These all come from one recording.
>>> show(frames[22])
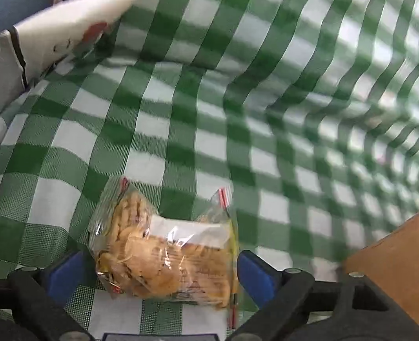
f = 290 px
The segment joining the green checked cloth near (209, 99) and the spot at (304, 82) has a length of 12.3cm.
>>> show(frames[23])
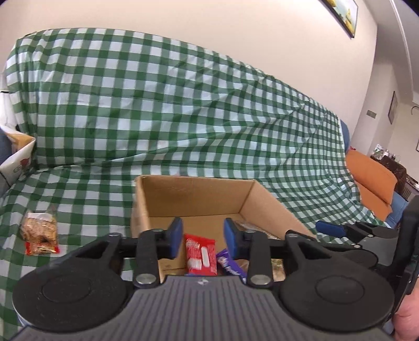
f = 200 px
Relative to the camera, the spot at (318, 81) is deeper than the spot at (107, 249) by 93.5cm.
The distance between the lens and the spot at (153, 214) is 39.6cm.
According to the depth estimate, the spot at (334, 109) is 122.5cm from the camera.
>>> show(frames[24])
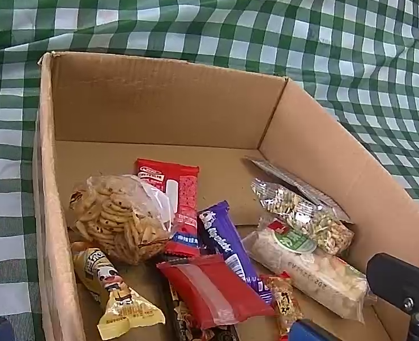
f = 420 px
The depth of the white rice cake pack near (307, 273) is 33.9cm.
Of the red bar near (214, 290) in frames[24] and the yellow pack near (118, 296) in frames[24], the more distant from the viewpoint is the red bar.
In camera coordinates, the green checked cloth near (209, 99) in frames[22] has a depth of 33.6cm.
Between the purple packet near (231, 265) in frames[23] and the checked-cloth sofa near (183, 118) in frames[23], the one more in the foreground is the purple packet.
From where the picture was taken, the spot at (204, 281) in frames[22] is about 14.3cm away.
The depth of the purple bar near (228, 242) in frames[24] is 34.4cm.
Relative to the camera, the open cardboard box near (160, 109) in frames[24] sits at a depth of 45.2cm.
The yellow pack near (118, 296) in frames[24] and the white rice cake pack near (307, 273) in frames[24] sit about 17.0cm from each other.
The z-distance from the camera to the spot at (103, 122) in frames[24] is 43.8cm.
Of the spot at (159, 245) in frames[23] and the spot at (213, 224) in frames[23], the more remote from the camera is the spot at (213, 224) in frames[23].
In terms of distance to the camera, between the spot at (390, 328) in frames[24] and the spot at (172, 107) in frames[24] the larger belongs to the spot at (172, 107) in frames[24].
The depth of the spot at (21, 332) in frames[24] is 27.1cm.
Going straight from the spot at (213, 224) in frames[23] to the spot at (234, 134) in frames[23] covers 35.0cm.
